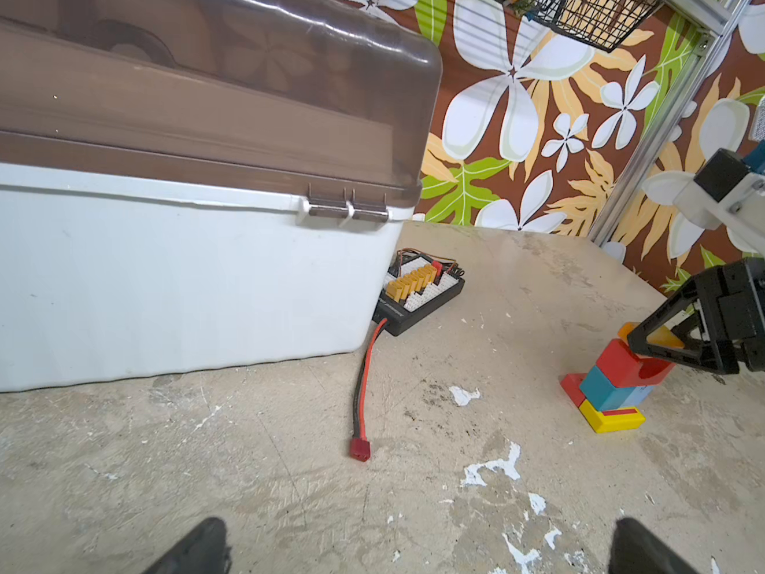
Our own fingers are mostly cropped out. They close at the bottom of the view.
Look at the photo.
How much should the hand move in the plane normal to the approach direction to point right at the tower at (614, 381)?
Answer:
Aligning the claw with the tower at (614, 381) in the gripper's own frame takes 17.7 centimetres right and 11.0 centimetres down.
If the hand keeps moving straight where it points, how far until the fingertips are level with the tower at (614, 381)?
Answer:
Around 22.2 centimetres to go.
